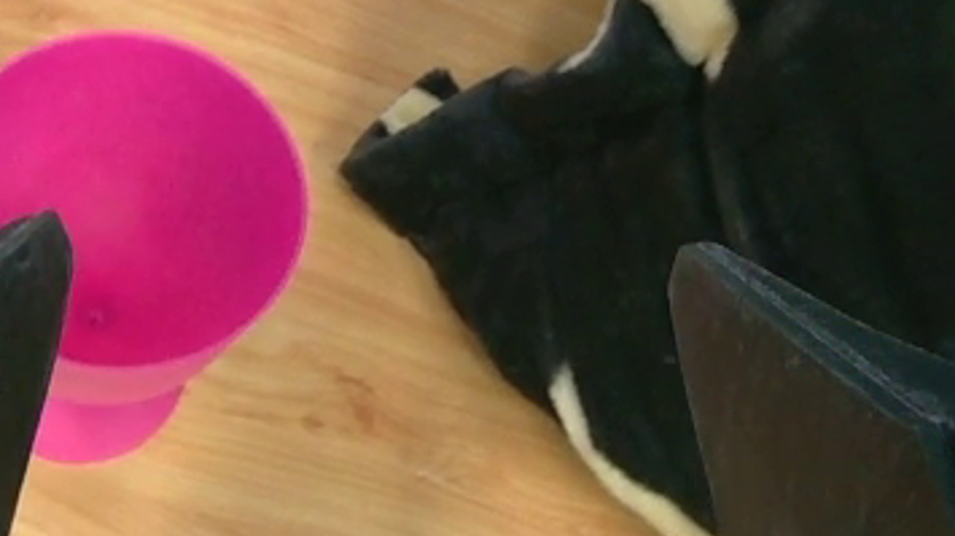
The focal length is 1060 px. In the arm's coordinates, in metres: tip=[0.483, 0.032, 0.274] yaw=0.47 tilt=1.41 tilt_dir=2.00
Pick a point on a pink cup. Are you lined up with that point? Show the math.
Pink cup: pixel (170, 171)
Where the gripper would land, going straight down: (158, 533)
Gap right in the image ≈ -0.020 m
Gap up in the image ≈ 0.076 m
Image right, in the arm's axes = (cos(yaw), sin(yaw)) = (cos(0.47), sin(0.47)) = (0.892, 0.453)
Image up, in the arm's axes = (-sin(yaw), cos(yaw)) = (-0.453, 0.892)
Move = gap right × image right + gap up × image up = -0.020 × (0.892, 0.453) + 0.076 × (-0.453, 0.892) = (-0.052, 0.059) m
Goal = tip + move = (0.483, 0.032) + (-0.052, 0.059) = (0.431, 0.091) m
Length of the move = √((-0.052)² + 0.059²) = 0.079 m
Lined up (within 0.02 m)? 0.079 ≥ 0.02, so no
